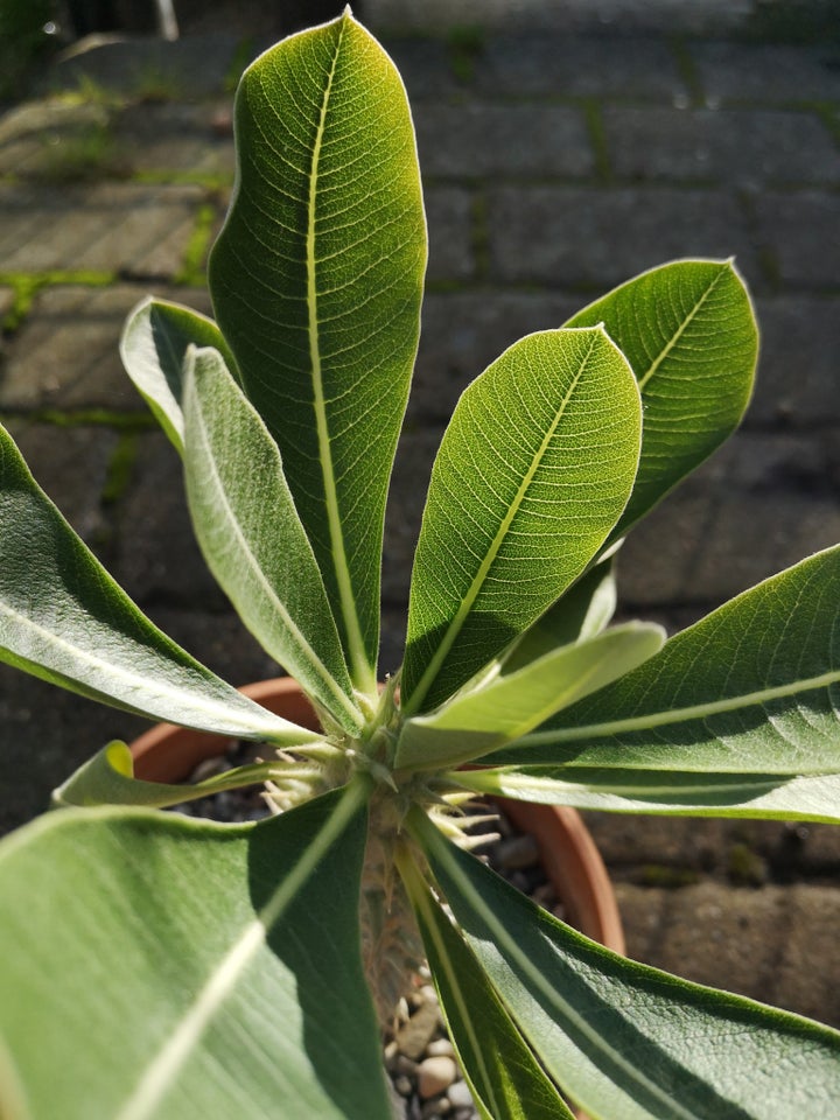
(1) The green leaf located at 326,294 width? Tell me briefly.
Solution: 43 mm
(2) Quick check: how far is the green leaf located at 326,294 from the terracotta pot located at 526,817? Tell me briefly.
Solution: Close to 182 mm.
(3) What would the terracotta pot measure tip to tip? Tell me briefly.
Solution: Maybe 135 mm.
